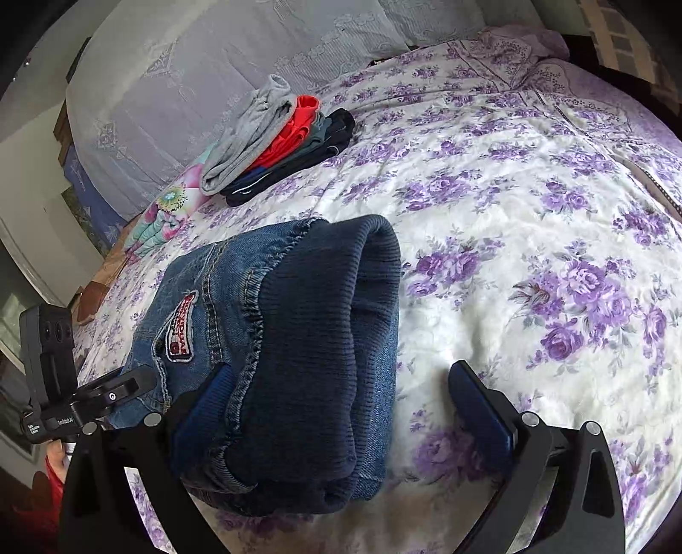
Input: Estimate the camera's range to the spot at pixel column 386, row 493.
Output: Approx. 8.0 centimeters
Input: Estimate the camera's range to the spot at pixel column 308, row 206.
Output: Approx. 29.2 centimeters
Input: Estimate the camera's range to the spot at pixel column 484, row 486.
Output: Approx. 6.5 centimeters
